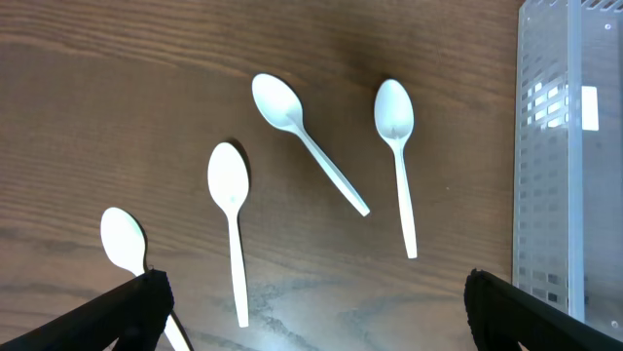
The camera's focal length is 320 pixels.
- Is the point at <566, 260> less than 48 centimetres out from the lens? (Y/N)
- Y
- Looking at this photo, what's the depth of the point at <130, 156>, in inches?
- about 12.4 inches
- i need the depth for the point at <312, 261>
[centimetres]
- about 29.6 centimetres
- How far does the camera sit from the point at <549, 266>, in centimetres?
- about 23.2 centimetres
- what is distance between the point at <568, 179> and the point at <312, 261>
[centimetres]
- about 20.9 centimetres
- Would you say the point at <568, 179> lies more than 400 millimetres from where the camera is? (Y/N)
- N
